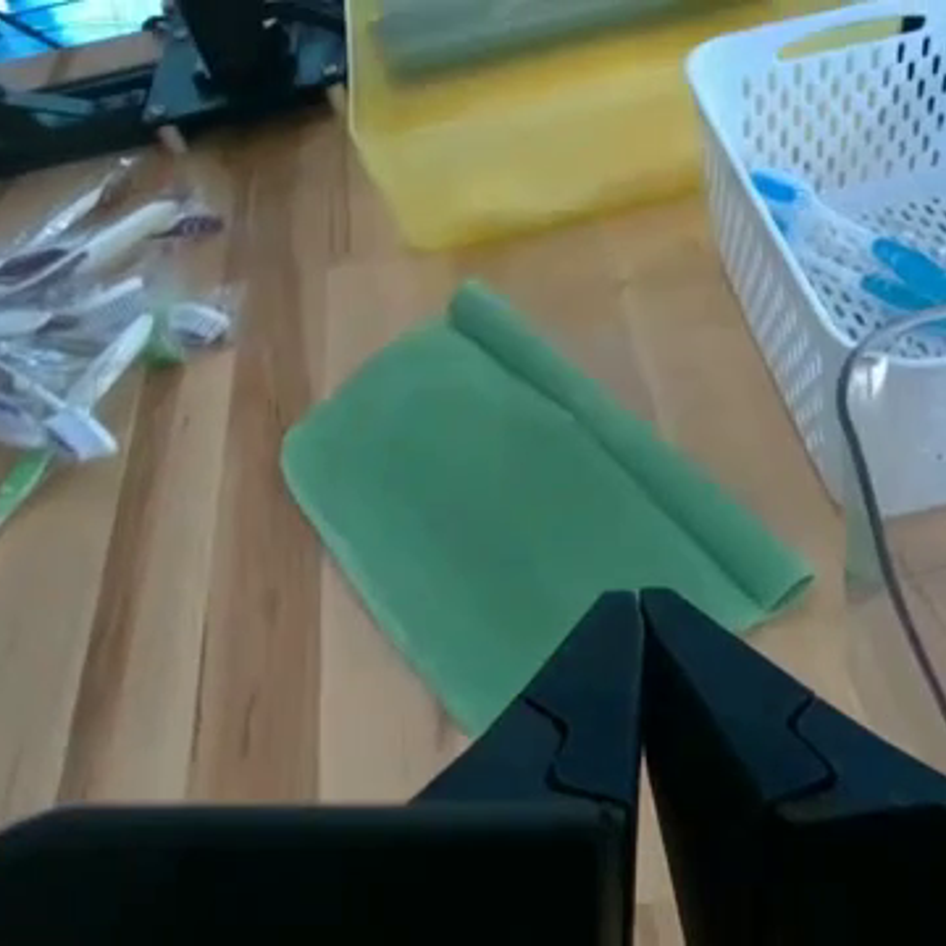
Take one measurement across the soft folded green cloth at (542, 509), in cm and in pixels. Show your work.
Real span ≈ 11.7 cm
Opposite edges: (385, 635), (648, 426)
Apparent span = sqrt((648 - 385)^2 + (635 - 426)^2) = 336 px
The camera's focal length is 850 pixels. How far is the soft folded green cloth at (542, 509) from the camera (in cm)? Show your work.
Distance = focal length * real span / apparent span = 850 * 11.7 / 336 = 29.6 cm
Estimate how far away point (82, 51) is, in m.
0.631
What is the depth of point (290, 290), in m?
0.416
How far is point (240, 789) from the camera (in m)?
0.262
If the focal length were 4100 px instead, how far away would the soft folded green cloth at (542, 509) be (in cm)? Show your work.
Distance = focal length * real span / apparent span = 4100 * 11.7 / 336 = 142.8 cm
